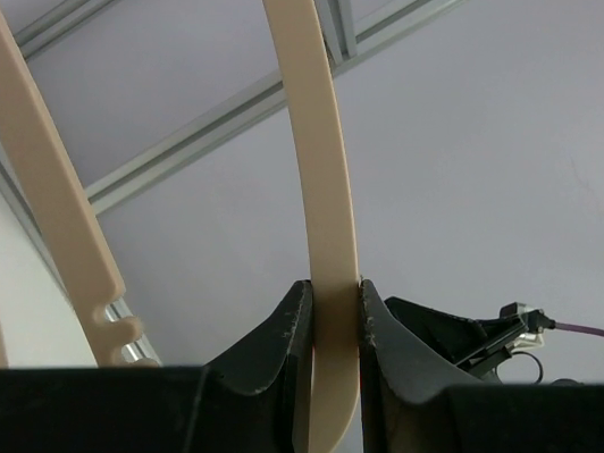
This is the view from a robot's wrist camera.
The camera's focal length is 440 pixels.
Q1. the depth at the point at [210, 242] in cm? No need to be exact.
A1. Close to 77cm.

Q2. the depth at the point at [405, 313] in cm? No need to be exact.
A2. Roughly 40cm from the viewpoint.

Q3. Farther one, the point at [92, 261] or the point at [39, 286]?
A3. It would be the point at [39, 286].

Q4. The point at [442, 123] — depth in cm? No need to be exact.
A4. I'd say 68cm.

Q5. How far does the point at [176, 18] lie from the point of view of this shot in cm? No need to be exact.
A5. Somewhere near 73cm.

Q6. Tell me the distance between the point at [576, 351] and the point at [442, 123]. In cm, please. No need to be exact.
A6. That's roughly 44cm.

